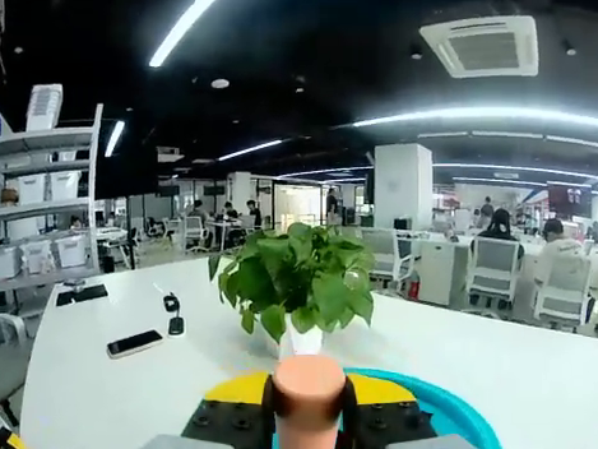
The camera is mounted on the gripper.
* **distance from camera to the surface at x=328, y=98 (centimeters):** 343
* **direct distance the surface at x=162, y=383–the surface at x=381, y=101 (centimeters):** 383
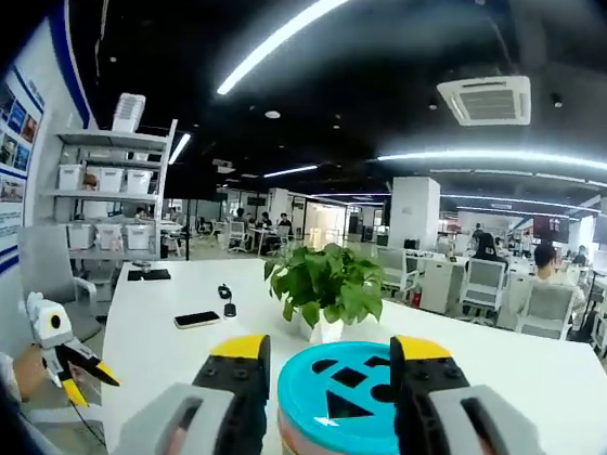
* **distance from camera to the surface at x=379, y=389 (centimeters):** 20
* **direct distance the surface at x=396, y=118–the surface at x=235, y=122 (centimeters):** 257
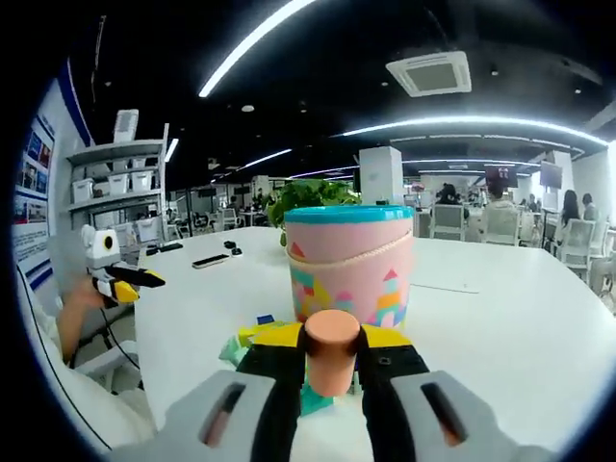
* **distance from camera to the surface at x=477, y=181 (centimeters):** 445
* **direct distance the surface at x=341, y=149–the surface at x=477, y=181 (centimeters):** 413
